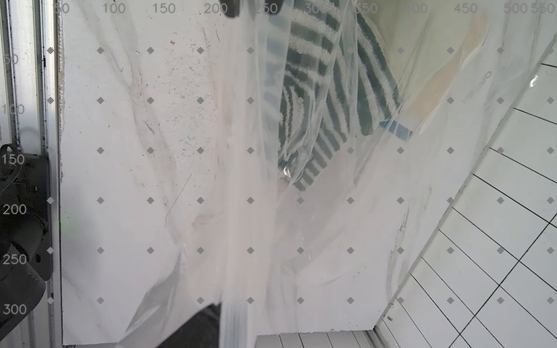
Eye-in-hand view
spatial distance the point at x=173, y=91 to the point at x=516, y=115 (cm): 60.8
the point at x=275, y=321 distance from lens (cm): 63.6
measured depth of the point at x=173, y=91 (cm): 37.3
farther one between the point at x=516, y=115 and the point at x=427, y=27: point at x=516, y=115
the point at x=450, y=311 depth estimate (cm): 64.6
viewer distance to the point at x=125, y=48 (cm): 33.8
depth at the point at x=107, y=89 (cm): 35.1
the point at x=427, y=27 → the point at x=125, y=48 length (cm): 37.4
